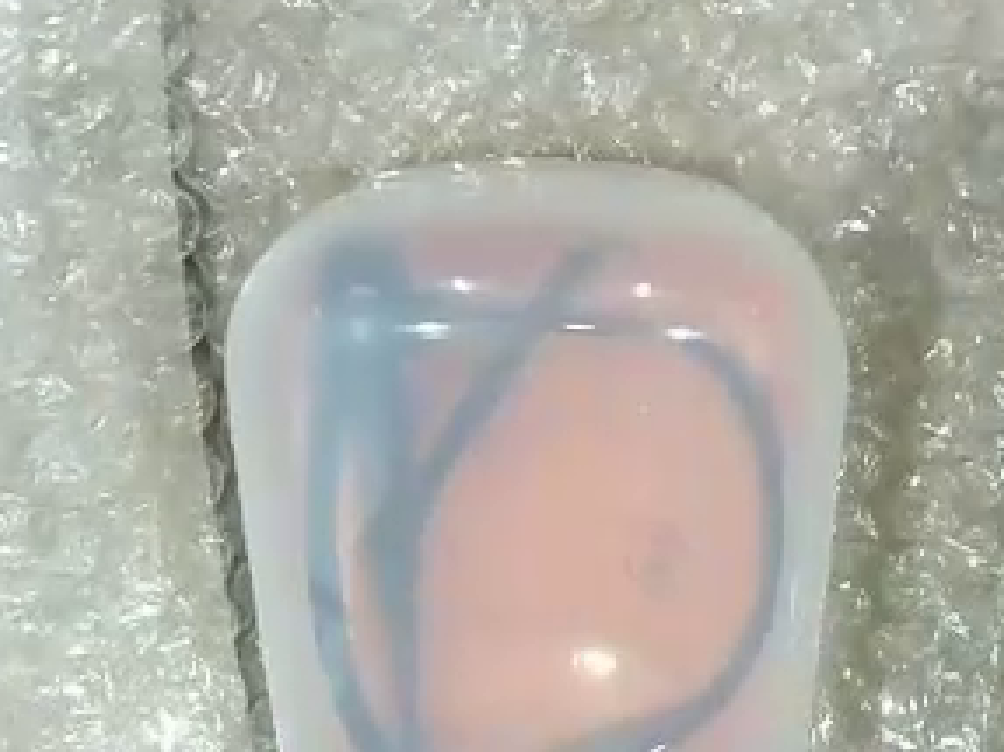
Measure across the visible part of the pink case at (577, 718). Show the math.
True size ≈ 6.7 cm
Edges: (278, 718), (809, 718)
Size in the image = 809 - 278 = 531 px
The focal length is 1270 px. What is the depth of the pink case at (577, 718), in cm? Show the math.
Distance = focal length * true size / size in the image = 1270 * 6.7 / 531 = 16.0 cm
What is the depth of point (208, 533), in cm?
15.0
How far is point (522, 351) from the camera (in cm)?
13.8
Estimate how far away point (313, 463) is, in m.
0.144
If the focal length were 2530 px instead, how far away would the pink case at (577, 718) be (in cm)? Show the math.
Distance = focal length * true size / size in the image = 2530 * 6.7 / 531 = 31.9 cm
